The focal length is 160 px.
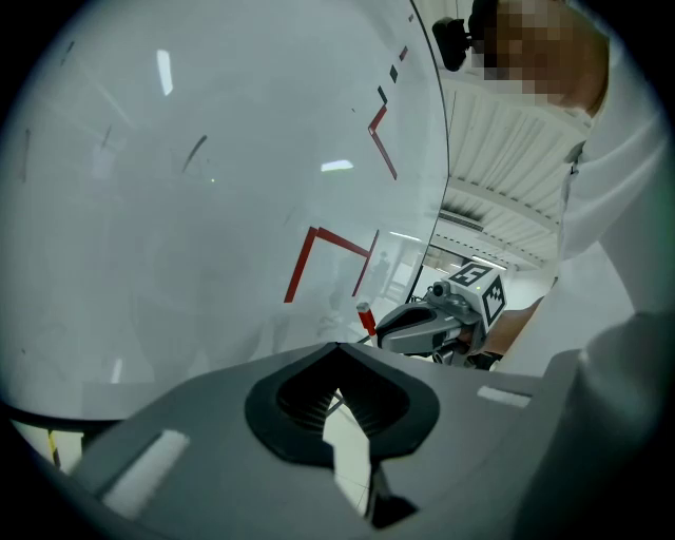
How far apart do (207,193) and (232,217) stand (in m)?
0.022

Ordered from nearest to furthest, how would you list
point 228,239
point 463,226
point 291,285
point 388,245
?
point 228,239, point 291,285, point 388,245, point 463,226

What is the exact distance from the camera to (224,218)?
87mm

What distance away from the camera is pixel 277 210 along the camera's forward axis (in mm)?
115

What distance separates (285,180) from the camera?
0.361 ft

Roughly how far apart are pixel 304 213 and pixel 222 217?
6.8 cm

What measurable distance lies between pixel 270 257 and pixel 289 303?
0.058 metres

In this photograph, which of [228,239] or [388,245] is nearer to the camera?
[228,239]

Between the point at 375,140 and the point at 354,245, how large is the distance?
0.144 meters

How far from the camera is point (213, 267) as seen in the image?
9.2 cm

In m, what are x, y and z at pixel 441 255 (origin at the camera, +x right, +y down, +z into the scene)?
(2.799, -0.338, 3.876)

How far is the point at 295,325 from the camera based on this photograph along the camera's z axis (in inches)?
7.12

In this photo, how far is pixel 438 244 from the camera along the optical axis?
3631 mm

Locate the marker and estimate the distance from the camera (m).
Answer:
(365, 315), 0.174 m

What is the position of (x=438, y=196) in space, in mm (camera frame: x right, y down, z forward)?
(453, -325, 617)

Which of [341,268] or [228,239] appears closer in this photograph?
[228,239]

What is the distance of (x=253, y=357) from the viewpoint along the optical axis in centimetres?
14.4

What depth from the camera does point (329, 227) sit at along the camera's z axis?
16.8 cm
